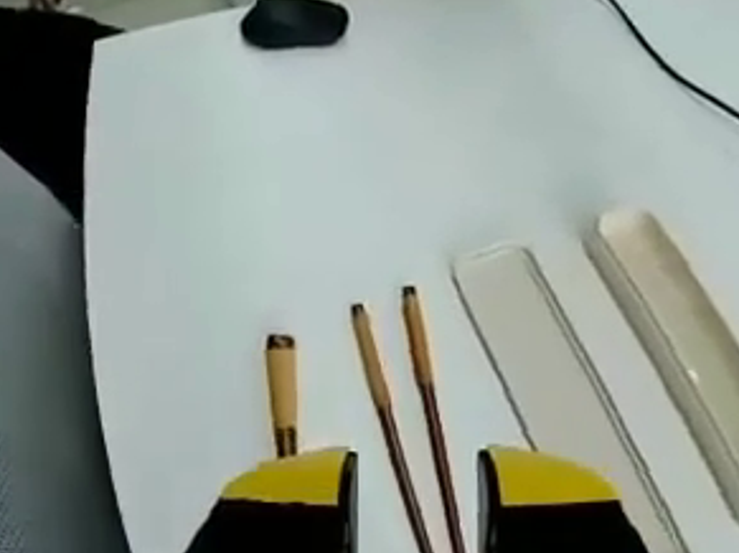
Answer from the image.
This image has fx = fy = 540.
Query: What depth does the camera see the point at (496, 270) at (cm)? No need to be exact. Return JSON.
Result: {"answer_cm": 33}
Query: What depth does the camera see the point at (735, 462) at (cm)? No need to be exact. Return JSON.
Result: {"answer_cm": 25}
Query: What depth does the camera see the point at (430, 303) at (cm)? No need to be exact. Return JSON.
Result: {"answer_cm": 32}
